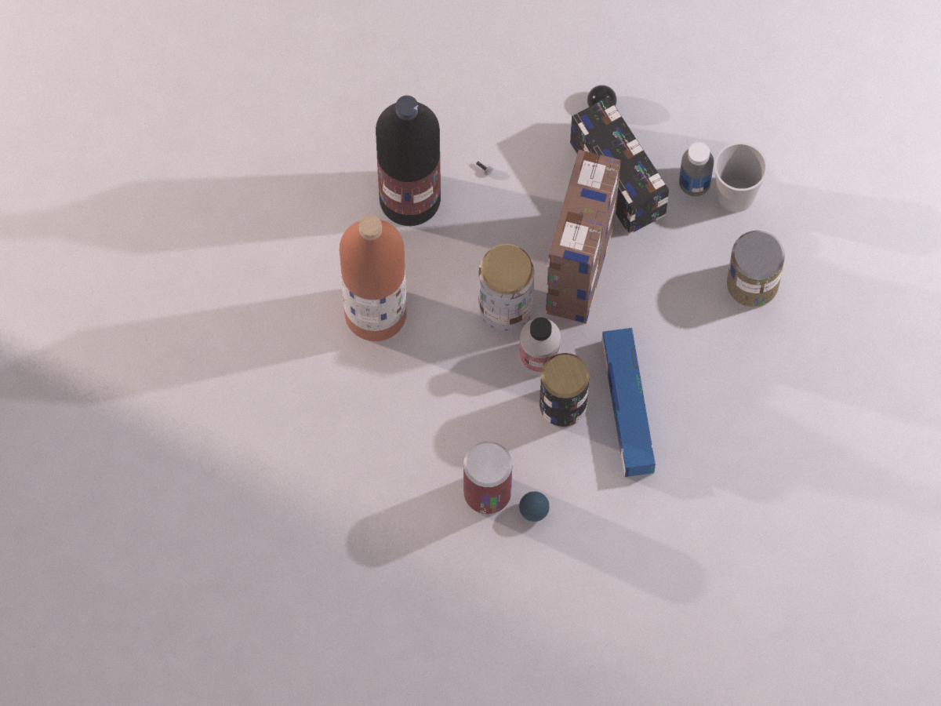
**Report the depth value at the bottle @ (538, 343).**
About 517cm

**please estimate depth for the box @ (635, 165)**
About 527cm

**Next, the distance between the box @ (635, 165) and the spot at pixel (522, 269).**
About 25cm

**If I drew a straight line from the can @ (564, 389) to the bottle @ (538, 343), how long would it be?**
About 9cm

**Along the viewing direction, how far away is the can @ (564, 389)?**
About 511cm

